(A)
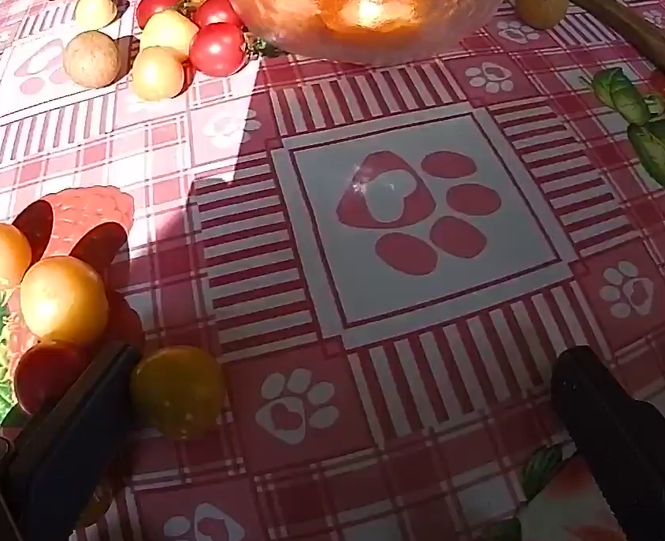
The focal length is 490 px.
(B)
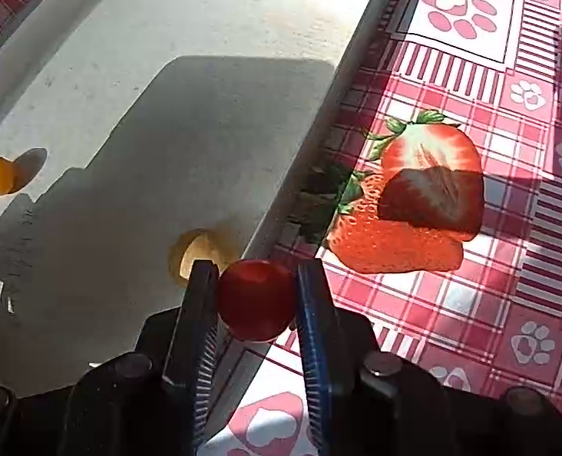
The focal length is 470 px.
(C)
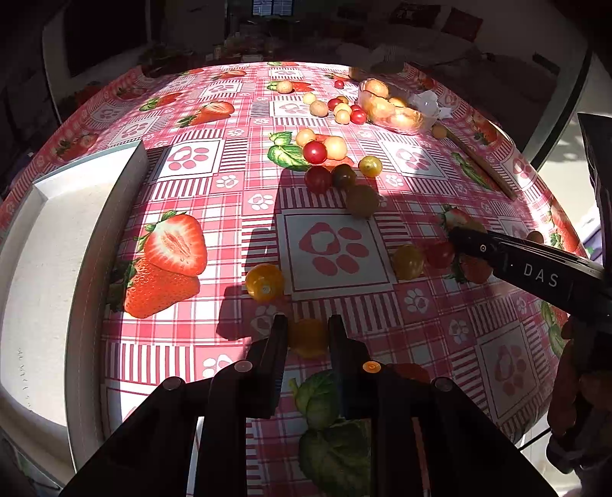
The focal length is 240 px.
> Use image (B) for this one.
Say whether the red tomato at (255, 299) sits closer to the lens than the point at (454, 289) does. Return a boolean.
true
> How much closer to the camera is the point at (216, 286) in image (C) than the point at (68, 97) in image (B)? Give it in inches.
4.4 in
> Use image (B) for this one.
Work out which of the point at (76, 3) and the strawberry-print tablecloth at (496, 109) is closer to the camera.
the strawberry-print tablecloth at (496, 109)
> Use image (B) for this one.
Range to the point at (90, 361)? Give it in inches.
~7.3 in
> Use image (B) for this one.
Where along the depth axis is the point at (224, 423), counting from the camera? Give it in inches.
~6.8 in
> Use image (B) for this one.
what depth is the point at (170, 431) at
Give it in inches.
~2.9 in
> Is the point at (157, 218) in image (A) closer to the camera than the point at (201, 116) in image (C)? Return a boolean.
true
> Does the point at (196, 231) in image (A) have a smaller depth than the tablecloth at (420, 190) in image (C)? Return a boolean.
true
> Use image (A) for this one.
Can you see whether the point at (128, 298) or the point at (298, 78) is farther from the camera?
the point at (298, 78)
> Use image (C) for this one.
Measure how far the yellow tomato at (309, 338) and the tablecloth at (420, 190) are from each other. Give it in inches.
~7.2 in
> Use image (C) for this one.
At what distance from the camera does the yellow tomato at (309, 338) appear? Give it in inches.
~4.3 in
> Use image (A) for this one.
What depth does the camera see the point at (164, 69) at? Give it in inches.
~5.9 in
